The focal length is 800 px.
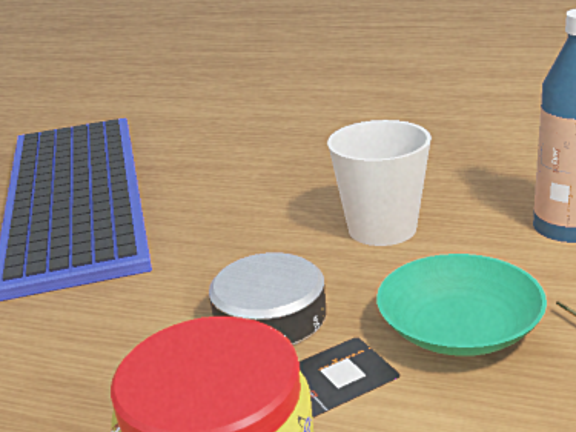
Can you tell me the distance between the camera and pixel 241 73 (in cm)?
114.1

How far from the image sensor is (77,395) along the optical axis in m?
0.542

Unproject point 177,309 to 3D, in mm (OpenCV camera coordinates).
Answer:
(-86, 73, 624)

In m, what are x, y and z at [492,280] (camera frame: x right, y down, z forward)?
(0.152, 0.048, 0.591)

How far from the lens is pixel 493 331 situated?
55.5cm

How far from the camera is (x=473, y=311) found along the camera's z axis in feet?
1.897

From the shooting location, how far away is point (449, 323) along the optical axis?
0.568m

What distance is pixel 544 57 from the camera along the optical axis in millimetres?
1078

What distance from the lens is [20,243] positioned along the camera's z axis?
71.0 cm

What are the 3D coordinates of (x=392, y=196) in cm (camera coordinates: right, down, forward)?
(8.5, -1.6, 65.1)

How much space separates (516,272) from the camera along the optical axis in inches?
22.79

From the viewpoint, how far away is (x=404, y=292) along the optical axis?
58.9cm
